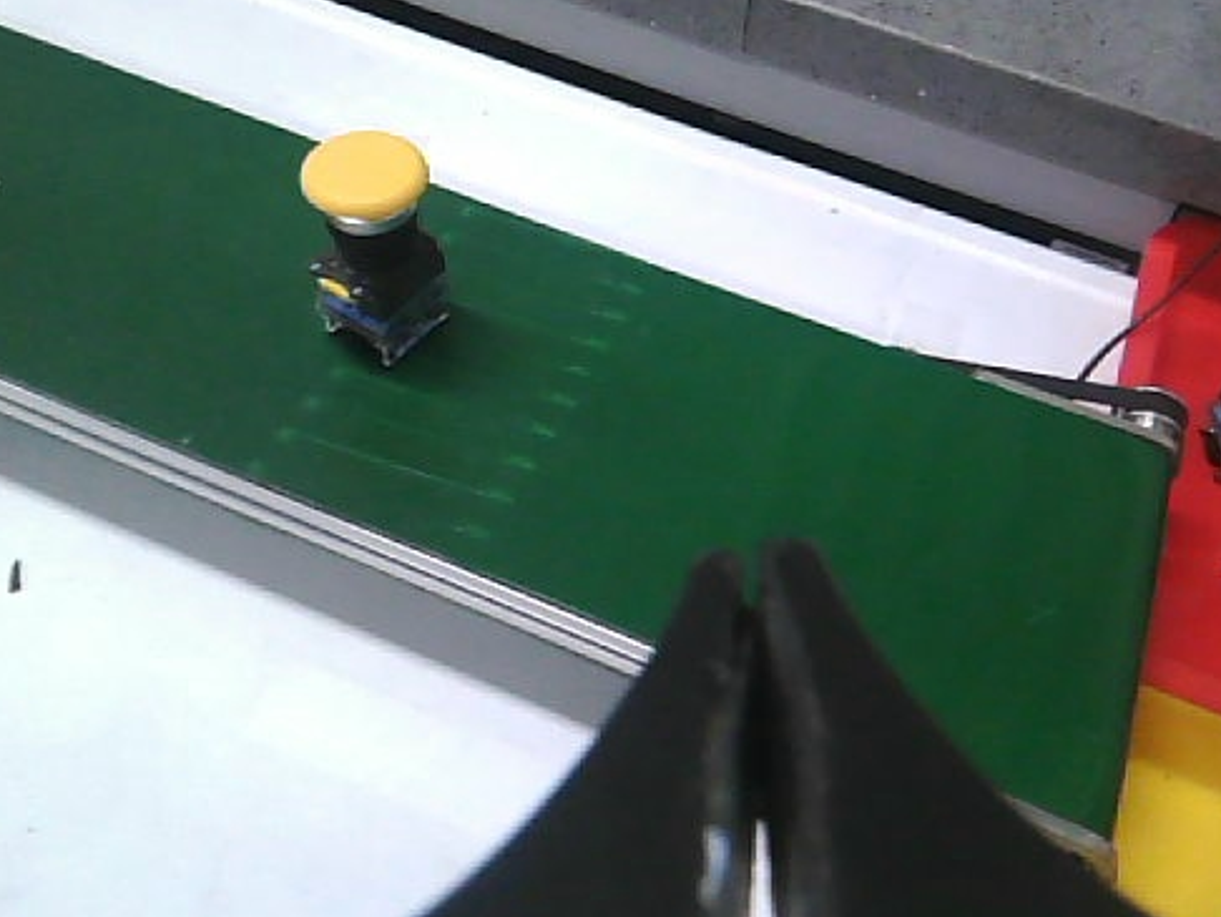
Checking: how far is the yellow button located at column 363, row 174 from my camera right now? In inches, please. -> 15.0
Give me the width of the yellow button located at column 363, row 174, please. In inches, please. -> 1.4
